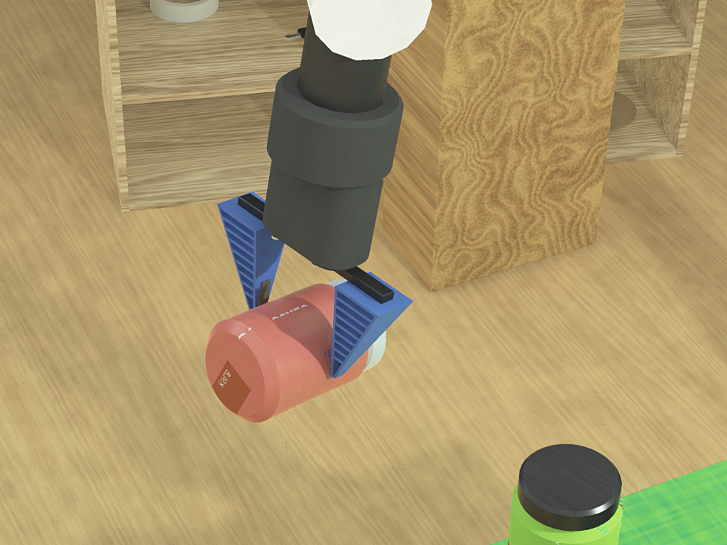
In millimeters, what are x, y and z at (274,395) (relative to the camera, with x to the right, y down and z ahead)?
(-51, 71, 1079)

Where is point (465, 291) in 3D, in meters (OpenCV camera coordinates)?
(0.127, 0.023, 2.340)

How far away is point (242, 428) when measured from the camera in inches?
84.11

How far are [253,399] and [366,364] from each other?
3.36 inches

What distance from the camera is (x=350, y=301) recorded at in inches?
41.85

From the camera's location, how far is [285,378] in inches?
42.46

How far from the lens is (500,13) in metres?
2.12

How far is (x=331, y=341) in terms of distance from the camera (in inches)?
43.42

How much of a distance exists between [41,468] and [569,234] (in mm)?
737

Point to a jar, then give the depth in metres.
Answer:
[566, 499], 1.002 metres

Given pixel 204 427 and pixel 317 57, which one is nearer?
pixel 317 57

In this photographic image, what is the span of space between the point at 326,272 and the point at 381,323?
130.2 cm

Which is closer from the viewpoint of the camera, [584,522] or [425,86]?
[584,522]

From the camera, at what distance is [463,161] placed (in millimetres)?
2226

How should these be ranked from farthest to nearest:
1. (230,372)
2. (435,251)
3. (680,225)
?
(680,225), (435,251), (230,372)

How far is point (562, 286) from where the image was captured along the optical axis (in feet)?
7.71

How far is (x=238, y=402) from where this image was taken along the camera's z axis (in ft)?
3.60

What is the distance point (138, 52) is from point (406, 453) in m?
0.67
